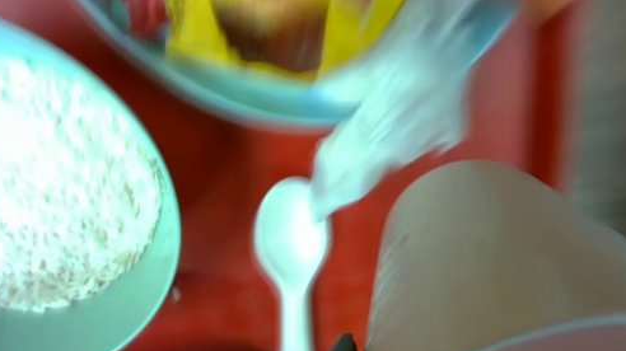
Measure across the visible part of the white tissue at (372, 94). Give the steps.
Physical size ≈ 5.2 cm
Edge pixels: (317, 87), (464, 106)
Size in the image = sqrt((464 - 317)^2 + (106 - 87)^2) = 148 px
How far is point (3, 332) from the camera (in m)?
0.153
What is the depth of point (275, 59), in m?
0.121
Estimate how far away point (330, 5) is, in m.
0.099
